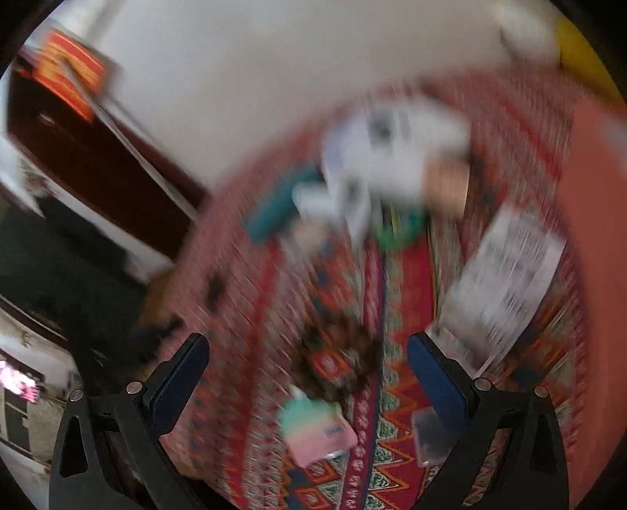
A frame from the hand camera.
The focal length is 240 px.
1. How far off is the spot at pixel (104, 281) from the spot at pixel (320, 282), in centimetres?
Best guess: 209.7 cm.
2. Need the farther of the spot at pixel (423, 264) and the spot at pixel (104, 281) from the camera.
Looks like the spot at pixel (104, 281).
3. The spot at pixel (219, 110) — depth, in centimetres?
Maybe 62.0 cm.
4. So how far is the spot at pixel (219, 110) from the spot at pixel (413, 180), in centimetres?
Straight line: 69.3 cm.
5. The spot at pixel (237, 93) is how far from the camera, in centimetres?
About 56.4 cm.
6. If I'm looking through this camera, how far away is the spot at pixel (320, 282), in centimetres?
31.3 cm or so.
7. Let me know the depth of the spot at pixel (413, 180). Report lengths in centimetres.
That's 21.7 cm.
8. Please report the distance between the lens and the spot at pixel (505, 185). Report lengths in centimetres.
Depth: 21.1 cm.
